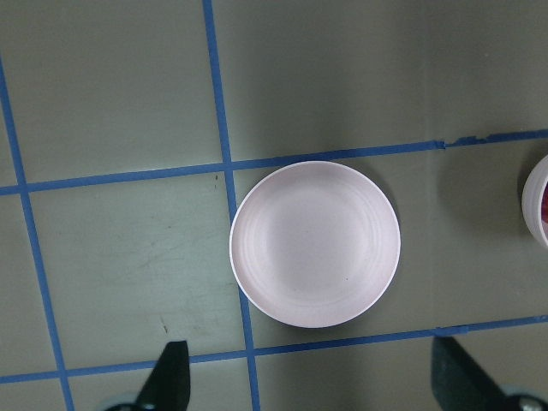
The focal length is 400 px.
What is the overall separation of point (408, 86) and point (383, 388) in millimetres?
387

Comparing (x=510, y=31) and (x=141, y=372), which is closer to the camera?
(x=510, y=31)

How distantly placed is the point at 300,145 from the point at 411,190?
145 millimetres

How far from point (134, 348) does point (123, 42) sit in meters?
0.37

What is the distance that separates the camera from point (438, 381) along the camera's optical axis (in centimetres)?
14.1

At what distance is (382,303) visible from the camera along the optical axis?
50.4cm

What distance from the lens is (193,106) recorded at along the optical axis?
45.6 centimetres

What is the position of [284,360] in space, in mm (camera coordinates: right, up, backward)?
(9, -202, -514)

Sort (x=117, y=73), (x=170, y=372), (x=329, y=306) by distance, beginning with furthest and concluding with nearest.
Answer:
1. (x=329, y=306)
2. (x=117, y=73)
3. (x=170, y=372)

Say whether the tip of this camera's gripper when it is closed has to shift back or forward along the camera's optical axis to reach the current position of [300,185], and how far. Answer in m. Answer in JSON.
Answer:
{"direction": "forward", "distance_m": 0.309}

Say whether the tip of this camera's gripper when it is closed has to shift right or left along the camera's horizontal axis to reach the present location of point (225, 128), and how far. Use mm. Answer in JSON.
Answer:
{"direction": "left", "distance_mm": 73}

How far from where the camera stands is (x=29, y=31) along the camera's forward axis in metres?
0.44

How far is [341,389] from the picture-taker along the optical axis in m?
0.52

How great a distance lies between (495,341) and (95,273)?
0.52m

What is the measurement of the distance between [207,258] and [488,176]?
0.36m

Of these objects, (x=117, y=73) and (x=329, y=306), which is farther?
(x=329, y=306)

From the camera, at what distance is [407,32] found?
0.45 metres

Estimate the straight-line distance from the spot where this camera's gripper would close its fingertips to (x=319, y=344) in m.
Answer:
0.37

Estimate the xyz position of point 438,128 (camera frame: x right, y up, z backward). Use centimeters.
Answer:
(19.1, 9.1, -46.9)

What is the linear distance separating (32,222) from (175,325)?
0.21 m

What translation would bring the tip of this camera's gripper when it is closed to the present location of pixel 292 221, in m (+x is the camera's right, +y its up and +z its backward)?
(0.006, 0.038, -0.319)

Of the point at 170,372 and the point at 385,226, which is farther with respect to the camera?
the point at 385,226

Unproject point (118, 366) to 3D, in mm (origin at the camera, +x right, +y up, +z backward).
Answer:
(-204, -207, -508)

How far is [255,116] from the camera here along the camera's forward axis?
460mm

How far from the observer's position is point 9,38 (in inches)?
17.21

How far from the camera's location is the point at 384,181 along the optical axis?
1.567 feet

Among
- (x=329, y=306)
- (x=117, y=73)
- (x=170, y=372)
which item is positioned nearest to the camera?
(x=170, y=372)
